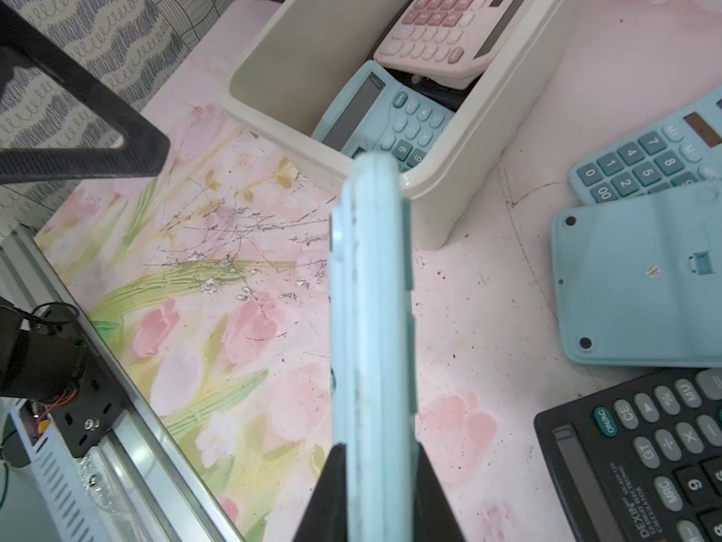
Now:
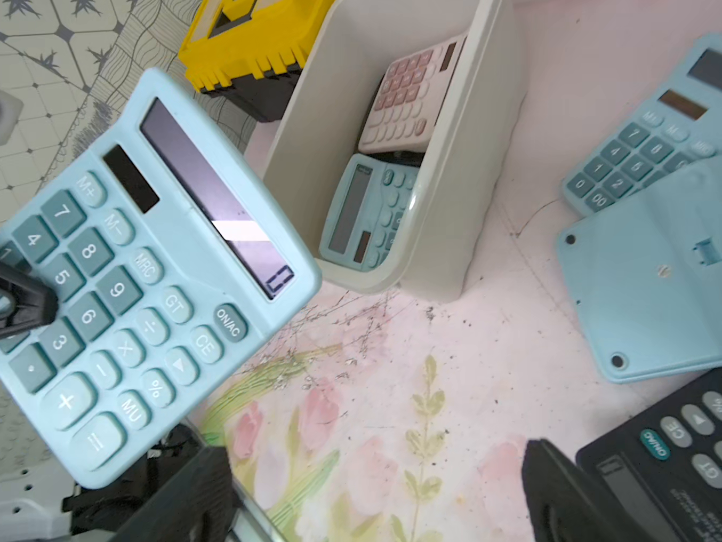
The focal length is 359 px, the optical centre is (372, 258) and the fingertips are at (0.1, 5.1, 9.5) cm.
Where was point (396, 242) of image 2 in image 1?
[425, 164]
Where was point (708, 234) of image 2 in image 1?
[706, 247]
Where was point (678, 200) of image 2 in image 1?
[687, 210]
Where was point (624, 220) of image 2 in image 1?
[629, 216]
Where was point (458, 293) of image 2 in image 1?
[440, 243]
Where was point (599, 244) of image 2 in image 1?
[598, 232]
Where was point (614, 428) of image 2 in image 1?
[567, 402]
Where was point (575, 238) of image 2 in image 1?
[576, 221]
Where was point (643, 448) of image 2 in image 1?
[594, 423]
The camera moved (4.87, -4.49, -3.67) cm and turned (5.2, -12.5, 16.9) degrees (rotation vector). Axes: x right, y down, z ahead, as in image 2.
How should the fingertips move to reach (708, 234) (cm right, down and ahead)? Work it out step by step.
In image 1: (706, 247)
Lens distortion: small
Without the rotation = (706, 247) rotated by (-5.2, 12.5, -16.9) degrees = (865, 145)
Disparity in x = 865 - 708 = 157 px
Pixels from centre = 865 - 372 = 493 px
Depth = (focal length * move right - pixels from centre * move ahead) / disparity = (359 * 4.87 - 493 * (-3.67)) / 157 = (1748.33 - (-1809.31)) / 157 = 3557.64 / 157 = 22.7 cm
Right of the camera = (x - centre x) * depth / focal length = (708 - 372) * 22.7 / 359 = 21.2 cm
Down from the camera = (y - centre y) * depth / focal length = (234 - 258) * 22.7 / 359 = -1.5 cm
Offset = (right, down, depth) - fingertips = (21.2, -1.5, 22.7) - (0.1, 5.1, 9.5) = (21.1, -6.6, 13.2) cm
Between the fingers? no
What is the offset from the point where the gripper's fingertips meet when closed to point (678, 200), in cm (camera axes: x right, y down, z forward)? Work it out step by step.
In image 1: (687, 210)
Lens distortion: small
Without the rotation = (687, 210) rotated by (-5.2, 12.5, -16.9) degrees = (817, 111)
Disparity in x = 817 - 678 = 139 px
Pixels from centre = 817 - 372 = 445 px
Depth = (focal length * move right - pixels from centre * move ahead) / disparity = (359 * 4.87 - 445 * (-3.67)) / 139 = (1748.33 - (-1633.15)) / 139 = 3381.48 / 139 = 24.3 cm
Right of the camera ≈ 20.8 cm
Down from the camera ≈ -3.6 cm
Offset = (right, down, depth) - fingertips = (20.8, -3.6, 24.3) - (0.1, 5.1, 9.5) = (20.7, -8.7, 14.8) cm
Between the fingers? no
